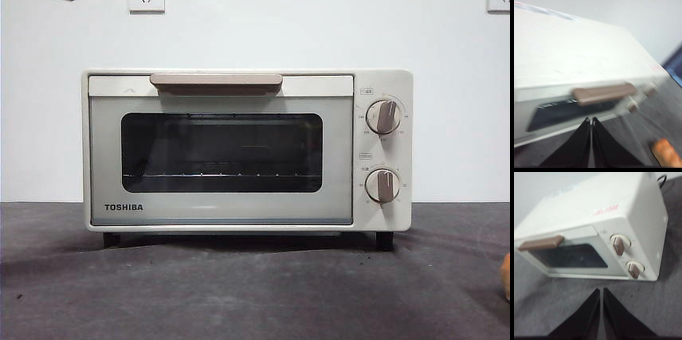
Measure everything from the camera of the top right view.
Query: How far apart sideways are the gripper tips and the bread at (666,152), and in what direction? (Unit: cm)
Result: 21 to the right
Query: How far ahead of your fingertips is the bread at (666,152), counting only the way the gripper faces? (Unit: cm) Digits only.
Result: 25
